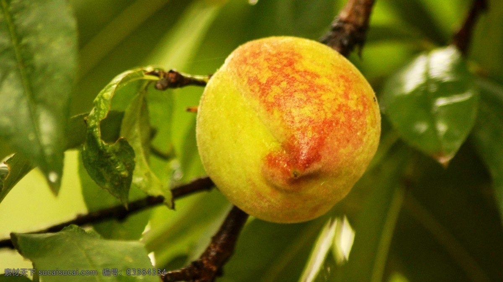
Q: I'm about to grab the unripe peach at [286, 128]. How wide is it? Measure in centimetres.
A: approximately 5.7 cm
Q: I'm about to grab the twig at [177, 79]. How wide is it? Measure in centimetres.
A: approximately 0.5 cm
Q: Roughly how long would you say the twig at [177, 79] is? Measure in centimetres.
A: approximately 2.1 cm
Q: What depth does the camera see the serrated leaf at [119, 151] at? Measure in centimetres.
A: approximately 22.8 cm
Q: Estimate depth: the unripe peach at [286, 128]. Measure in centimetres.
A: approximately 21.7 cm
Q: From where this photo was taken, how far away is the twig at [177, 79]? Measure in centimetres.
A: approximately 24.7 cm
